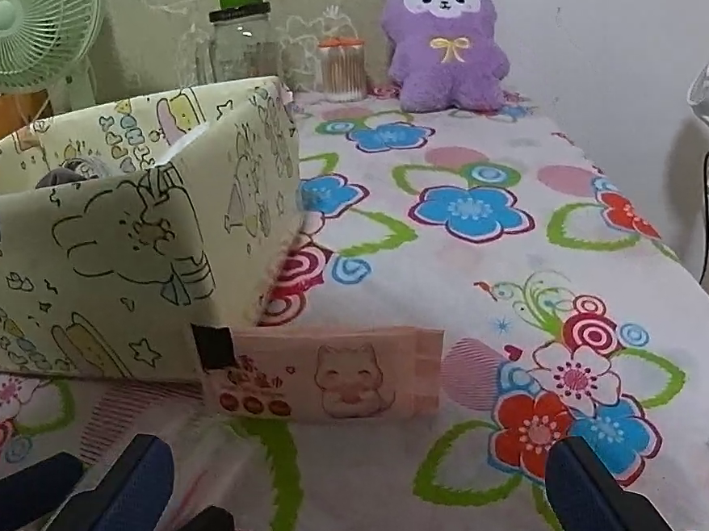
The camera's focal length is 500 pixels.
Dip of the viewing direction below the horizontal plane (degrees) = 32 deg
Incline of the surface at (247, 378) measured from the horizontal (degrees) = 84 deg
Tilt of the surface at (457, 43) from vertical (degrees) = 34 deg
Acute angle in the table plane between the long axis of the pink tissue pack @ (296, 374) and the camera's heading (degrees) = 82 deg
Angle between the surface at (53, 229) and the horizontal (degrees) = 84 deg
